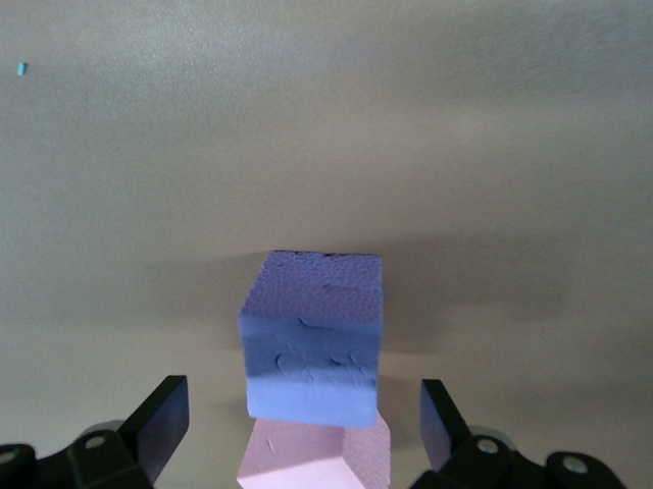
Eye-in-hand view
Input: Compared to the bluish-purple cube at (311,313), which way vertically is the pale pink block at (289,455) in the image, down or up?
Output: down
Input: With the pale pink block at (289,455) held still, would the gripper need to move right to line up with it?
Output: no
